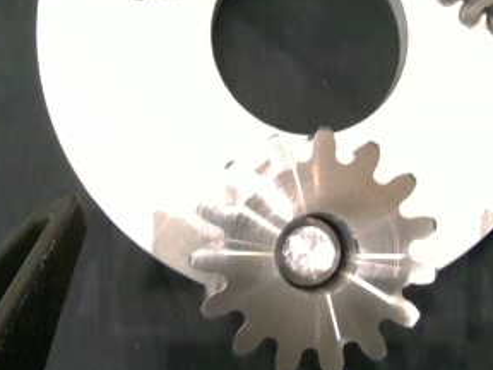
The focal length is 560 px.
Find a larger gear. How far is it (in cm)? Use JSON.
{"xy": [314, 261], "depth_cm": 10.8}
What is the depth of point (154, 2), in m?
0.140
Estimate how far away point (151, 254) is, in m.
0.149
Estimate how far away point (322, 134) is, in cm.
10.8
